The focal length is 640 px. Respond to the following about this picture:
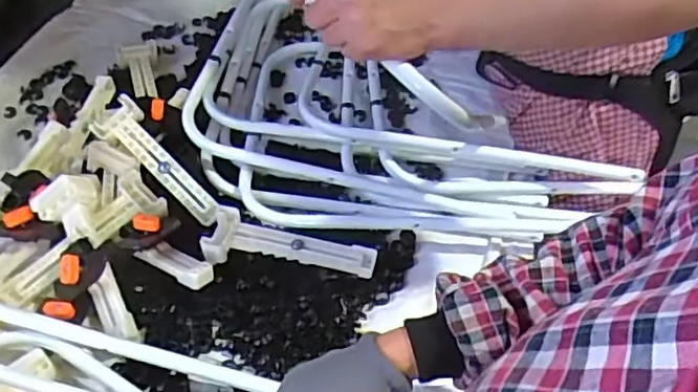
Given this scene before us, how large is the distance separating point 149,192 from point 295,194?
178 millimetres

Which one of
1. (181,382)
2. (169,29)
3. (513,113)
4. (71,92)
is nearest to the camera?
(181,382)

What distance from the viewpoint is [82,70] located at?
101.5cm

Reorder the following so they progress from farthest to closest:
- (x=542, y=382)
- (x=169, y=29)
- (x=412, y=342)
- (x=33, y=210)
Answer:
(x=169, y=29) > (x=33, y=210) > (x=412, y=342) > (x=542, y=382)

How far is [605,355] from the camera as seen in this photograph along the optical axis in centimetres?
23.6

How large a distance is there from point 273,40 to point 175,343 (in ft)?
1.913

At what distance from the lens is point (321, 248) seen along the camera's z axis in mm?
742

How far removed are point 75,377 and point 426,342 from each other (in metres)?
0.405

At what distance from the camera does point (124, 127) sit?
0.813 m

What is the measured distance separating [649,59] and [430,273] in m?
0.361

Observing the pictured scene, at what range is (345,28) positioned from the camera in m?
0.527

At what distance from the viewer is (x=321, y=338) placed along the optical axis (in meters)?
0.698

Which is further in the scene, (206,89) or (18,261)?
(206,89)

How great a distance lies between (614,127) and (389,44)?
404 millimetres

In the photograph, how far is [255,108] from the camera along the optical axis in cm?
94.8

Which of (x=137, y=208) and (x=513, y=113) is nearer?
(x=137, y=208)

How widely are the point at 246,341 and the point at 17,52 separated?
0.657 m

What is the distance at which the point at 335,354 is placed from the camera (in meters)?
0.488

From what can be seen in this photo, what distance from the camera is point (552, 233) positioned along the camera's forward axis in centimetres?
77.3

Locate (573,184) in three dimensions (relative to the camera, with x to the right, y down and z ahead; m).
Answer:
(0.295, -0.014, 0.843)

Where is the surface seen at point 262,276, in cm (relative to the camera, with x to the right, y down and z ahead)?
(-10.0, 9.2, 74.0)

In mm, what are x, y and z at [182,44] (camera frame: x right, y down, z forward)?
(-277, -253, 1074)

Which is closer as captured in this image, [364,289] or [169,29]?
[364,289]
